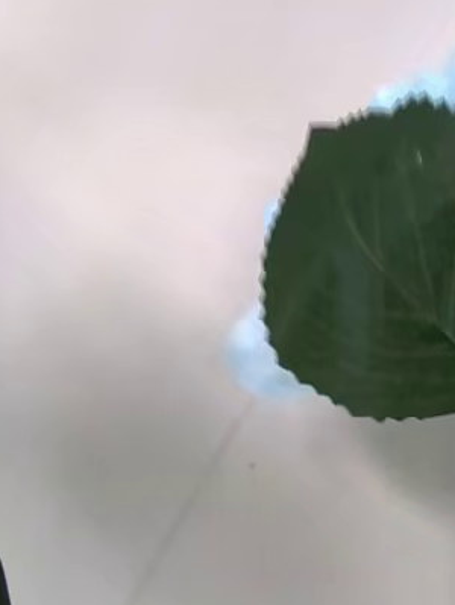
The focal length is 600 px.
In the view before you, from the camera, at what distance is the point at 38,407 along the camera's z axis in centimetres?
33.6

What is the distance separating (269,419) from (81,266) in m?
0.143

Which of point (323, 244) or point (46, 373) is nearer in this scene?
point (323, 244)

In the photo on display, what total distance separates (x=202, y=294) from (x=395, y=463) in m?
0.116

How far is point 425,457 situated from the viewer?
22.0 centimetres

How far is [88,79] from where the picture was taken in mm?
352

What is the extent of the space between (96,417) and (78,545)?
63 mm

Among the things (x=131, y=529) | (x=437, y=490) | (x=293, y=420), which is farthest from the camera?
(x=131, y=529)

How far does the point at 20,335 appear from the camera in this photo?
35.3 cm

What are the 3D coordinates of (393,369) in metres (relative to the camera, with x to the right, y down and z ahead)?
(0.044, 0.017, 0.156)

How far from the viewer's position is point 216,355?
27.6cm

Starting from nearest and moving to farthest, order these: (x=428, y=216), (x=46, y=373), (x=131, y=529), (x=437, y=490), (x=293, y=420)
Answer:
1. (x=428, y=216)
2. (x=437, y=490)
3. (x=293, y=420)
4. (x=131, y=529)
5. (x=46, y=373)

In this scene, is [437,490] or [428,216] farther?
[437,490]

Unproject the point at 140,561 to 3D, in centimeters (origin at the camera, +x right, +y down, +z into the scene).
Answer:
(-4.0, 12.1, 28.5)

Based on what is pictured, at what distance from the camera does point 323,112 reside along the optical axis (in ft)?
0.857

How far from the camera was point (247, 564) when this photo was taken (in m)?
0.254

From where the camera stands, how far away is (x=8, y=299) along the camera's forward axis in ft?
1.193

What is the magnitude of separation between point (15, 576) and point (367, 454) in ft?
0.693

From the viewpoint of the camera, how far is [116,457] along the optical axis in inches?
11.84

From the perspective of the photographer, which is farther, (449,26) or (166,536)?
(166,536)

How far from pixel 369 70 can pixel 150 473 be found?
0.687 feet

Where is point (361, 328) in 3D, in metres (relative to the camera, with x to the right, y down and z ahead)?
(0.035, 0.007, 0.157)

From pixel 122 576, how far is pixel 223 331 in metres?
0.127
